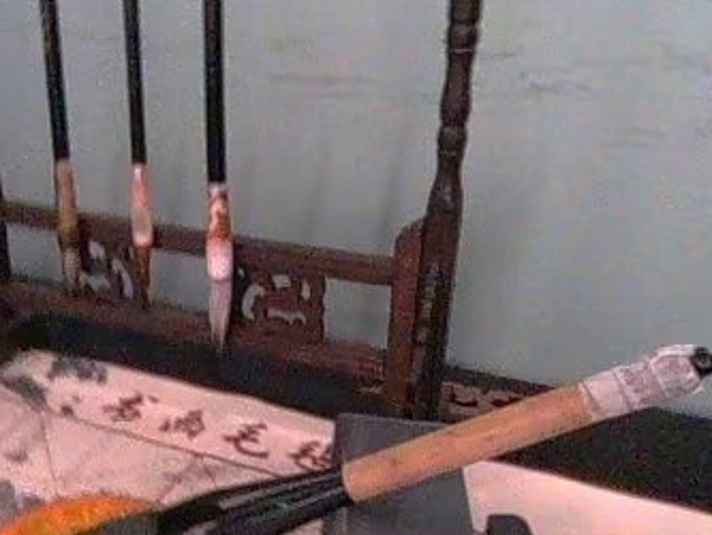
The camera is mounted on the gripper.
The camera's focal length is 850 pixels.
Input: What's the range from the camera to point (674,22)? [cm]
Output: 40.8 centimeters
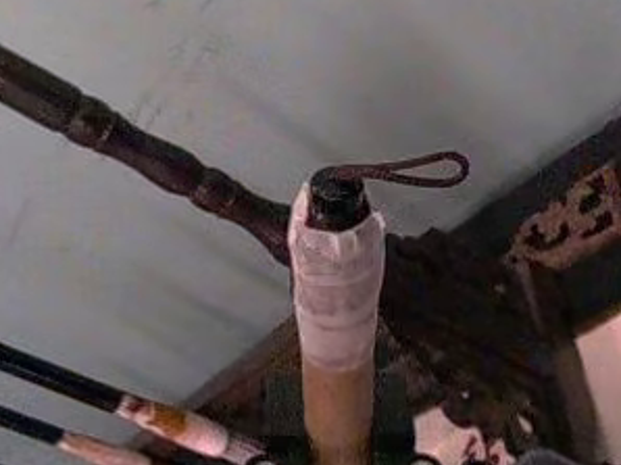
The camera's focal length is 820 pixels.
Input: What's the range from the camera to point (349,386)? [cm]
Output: 15.3 centimeters
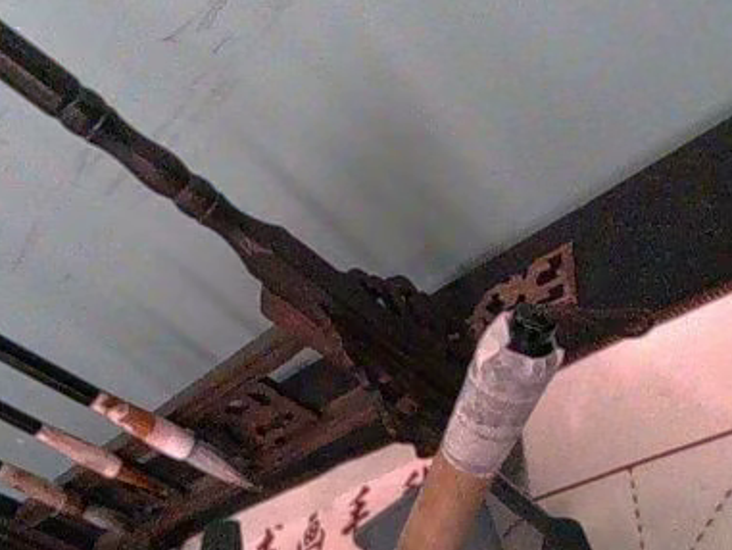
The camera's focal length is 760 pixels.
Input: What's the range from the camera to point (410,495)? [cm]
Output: 23.5 centimeters
